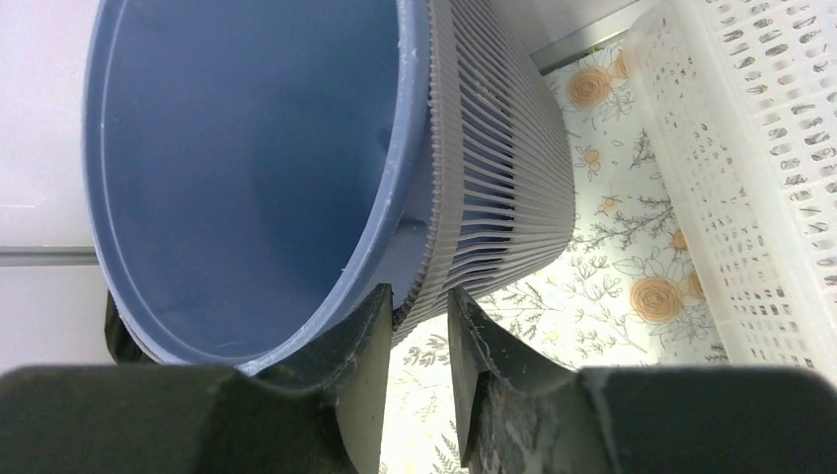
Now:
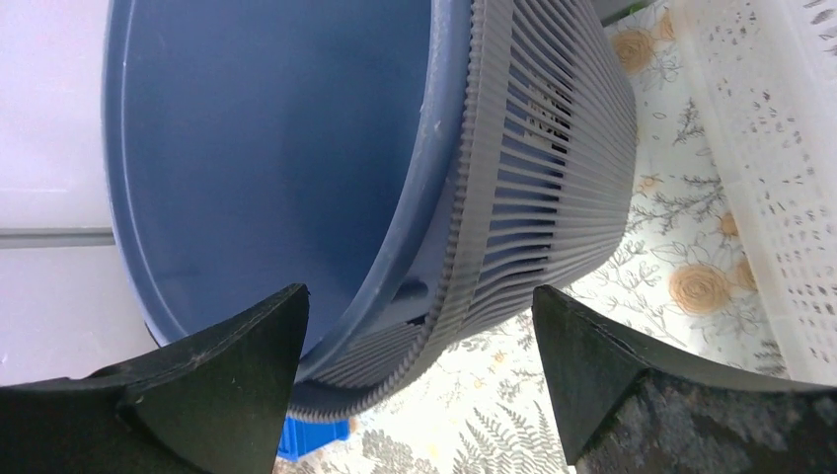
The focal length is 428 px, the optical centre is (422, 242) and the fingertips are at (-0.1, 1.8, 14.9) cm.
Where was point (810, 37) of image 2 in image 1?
[736, 80]
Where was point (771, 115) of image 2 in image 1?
[709, 143]
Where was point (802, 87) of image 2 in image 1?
[732, 121]
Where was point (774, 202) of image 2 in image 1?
[715, 220]
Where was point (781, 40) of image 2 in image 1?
[712, 82]
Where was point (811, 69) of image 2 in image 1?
[737, 106]
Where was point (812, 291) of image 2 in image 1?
[750, 297]
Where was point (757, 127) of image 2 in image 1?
[698, 155]
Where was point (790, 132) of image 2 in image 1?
[724, 159]
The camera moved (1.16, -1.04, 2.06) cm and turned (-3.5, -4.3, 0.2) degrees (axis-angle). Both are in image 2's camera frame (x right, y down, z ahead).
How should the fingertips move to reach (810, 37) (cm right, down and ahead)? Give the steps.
Match in image 1: (736, 80)
Lens distortion: small
With the camera's turn undone = (736, 80) rotated by (3.5, 4.3, -0.2) degrees = (797, 37)
Disparity in x = 797 - 810 = -13 px
Pixels from centre = 797 - 422 = 375 px
Depth = (focal length × move right - pixels from centre × move ahead) / disparity = (428 × 1.16 - 375 × 2.06) / (-13) = (496.48 - 772.5) / (-13) = -276.02 / (-13) = 21.2 cm
Right of the camera ≈ 19.4 cm
Down from the camera ≈ -10.3 cm
Offset = (right, down, depth) - fingertips = (19.4, -10.3, 21.2) - (-0.1, 1.8, 14.9) = (19.5, -12.1, 6.3) cm
Between the fingers? no
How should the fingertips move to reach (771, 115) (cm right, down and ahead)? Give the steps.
Match in image 1: (709, 143)
Lens distortion: small
With the camera's turn undone = (709, 143) rotated by (3.5, 4.3, -0.2) degrees = (763, 107)
Disparity in x = 763 - 771 = -8 px, too small to triangulate
Depth by eye ≈ 25.3 cm
Right of the camera ≈ 20.9 cm
Down from the camera ≈ -7.6 cm
Offset = (right, down, depth) - fingertips = (20.9, -7.6, 25.3) - (-0.1, 1.8, 14.9) = (21.0, -9.4, 10.4) cm
Between the fingers? no
